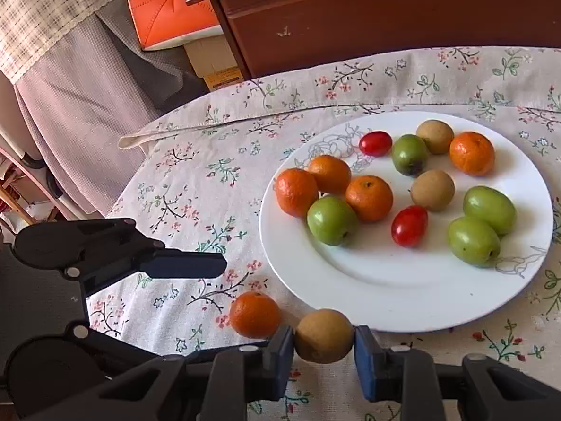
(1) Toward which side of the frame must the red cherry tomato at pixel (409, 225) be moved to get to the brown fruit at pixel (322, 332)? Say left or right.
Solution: left
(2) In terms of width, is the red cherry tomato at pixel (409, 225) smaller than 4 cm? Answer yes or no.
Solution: yes
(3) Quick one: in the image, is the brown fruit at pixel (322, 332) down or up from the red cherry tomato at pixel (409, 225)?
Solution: down
